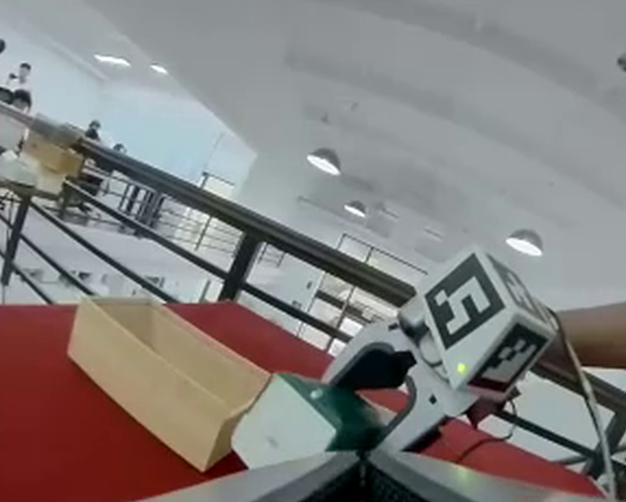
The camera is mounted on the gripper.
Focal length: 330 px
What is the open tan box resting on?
A red surface
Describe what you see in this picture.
A tilted view shows an open tan box and a green and white object on a red surface, with a gripper carrying a black-and-white marker cube beside them and a dark railing, hanging lamps and a few people in the background.
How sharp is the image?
It is somewhat soft and grainy, with little fine detail in the background.
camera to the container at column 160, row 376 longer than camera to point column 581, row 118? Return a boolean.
false
